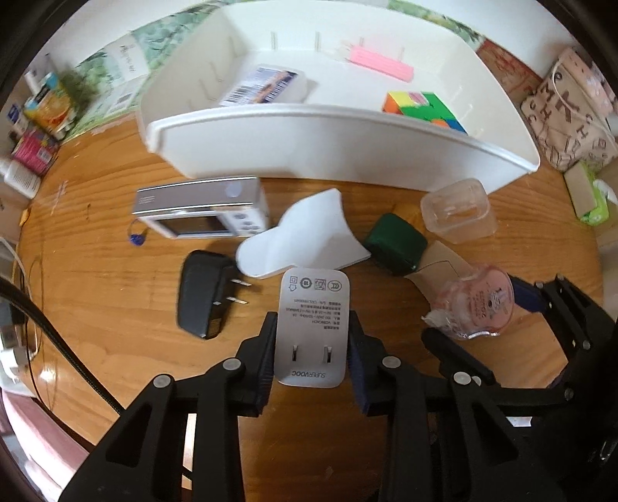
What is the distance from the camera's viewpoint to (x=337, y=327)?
99 mm

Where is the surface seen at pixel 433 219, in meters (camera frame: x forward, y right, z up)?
(0.144, 0.084, 0.026)

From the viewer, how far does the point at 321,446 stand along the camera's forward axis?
14.5 cm

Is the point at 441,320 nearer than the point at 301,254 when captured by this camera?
Yes

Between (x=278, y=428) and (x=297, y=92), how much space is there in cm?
29.8

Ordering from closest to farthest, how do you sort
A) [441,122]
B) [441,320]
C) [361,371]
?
1. [361,371]
2. [441,320]
3. [441,122]

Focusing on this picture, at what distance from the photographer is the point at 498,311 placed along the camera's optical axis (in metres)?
0.113

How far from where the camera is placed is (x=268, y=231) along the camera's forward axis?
0.525 feet

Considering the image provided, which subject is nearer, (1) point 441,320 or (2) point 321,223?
(1) point 441,320

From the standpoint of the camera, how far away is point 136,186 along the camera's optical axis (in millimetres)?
187

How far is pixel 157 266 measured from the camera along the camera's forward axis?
0.171 meters

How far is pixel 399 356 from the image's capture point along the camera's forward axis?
162 millimetres

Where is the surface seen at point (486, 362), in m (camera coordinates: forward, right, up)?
(0.161, 0.165, -0.097)

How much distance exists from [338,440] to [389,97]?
0.276 metres

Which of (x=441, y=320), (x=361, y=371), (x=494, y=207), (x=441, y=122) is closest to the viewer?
(x=361, y=371)

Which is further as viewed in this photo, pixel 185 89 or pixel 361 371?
pixel 185 89

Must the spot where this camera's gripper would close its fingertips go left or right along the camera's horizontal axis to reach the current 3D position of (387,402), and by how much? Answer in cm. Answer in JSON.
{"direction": "right", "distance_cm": 2.5}

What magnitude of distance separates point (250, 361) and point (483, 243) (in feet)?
0.732

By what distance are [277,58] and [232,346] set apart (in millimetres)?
337

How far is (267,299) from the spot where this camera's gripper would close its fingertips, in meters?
0.049

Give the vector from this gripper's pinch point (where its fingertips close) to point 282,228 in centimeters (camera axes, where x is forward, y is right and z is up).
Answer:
(2.9, -1.9, 5.5)

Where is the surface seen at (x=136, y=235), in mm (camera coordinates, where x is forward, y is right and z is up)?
(168, -152, 20)

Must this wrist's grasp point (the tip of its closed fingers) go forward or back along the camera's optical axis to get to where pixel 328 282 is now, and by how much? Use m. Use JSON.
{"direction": "back", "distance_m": 0.027}

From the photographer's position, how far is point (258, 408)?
6.4 centimetres

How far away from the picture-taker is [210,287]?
0.473 feet

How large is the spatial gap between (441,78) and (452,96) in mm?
44

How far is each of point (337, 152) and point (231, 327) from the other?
0.144 m
